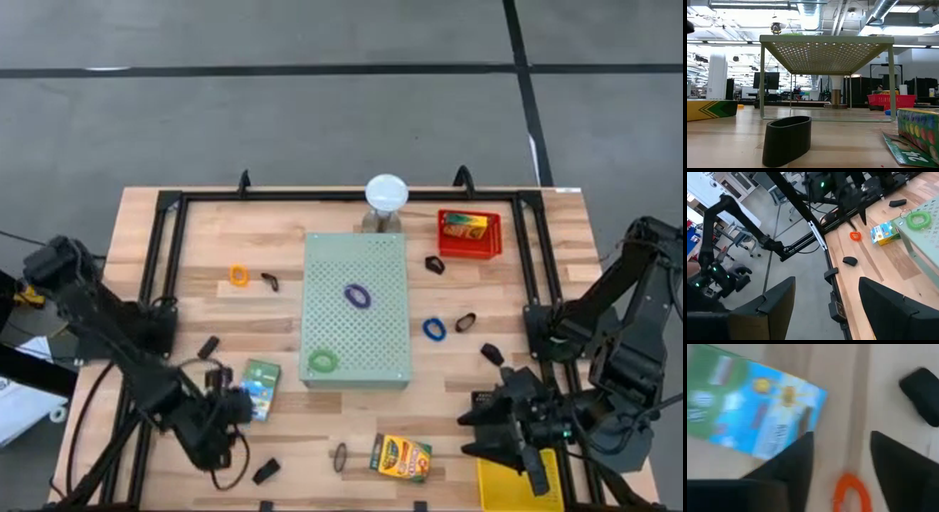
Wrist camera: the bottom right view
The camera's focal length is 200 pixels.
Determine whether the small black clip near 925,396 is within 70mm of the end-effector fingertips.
No.
